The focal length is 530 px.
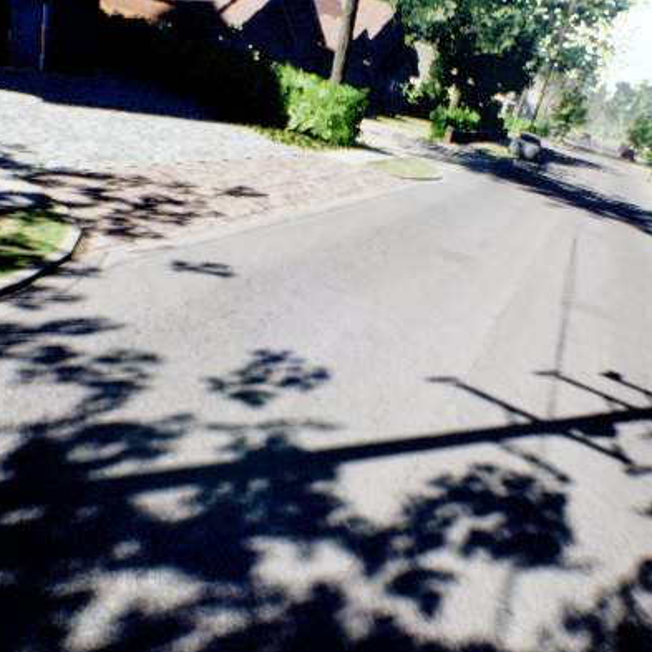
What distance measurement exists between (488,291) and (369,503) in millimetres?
5887

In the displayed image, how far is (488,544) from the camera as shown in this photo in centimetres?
433

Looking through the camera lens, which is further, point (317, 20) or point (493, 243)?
point (317, 20)

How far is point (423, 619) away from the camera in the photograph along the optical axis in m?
3.71

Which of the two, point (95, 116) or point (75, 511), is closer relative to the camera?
point (75, 511)

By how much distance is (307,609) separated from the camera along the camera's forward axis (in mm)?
3634

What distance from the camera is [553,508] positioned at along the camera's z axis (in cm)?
480

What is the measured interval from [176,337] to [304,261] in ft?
10.4

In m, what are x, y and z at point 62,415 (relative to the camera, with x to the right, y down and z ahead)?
(-2.07, 0.67, 4.69)

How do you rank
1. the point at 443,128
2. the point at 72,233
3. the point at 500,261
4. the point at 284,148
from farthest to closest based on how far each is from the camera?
the point at 443,128 > the point at 284,148 > the point at 500,261 > the point at 72,233

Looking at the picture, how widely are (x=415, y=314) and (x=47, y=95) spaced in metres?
13.6

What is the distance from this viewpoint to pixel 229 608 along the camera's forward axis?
11.7 ft

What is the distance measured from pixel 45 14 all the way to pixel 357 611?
70.0 feet

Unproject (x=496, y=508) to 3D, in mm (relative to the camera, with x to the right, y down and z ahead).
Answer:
(1490, 1538, 4678)

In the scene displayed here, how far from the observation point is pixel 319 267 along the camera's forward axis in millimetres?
8515

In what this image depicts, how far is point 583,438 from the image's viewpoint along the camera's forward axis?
585 centimetres

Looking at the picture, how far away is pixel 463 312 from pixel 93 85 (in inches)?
661

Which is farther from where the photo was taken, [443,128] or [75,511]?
[443,128]

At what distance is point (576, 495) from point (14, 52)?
21.0 m

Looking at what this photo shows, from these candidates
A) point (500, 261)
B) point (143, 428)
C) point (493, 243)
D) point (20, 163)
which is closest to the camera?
point (143, 428)

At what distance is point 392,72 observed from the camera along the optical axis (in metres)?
39.5

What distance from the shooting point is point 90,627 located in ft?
11.0

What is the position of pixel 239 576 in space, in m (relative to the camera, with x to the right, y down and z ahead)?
(-0.52, 1.56, 3.75)
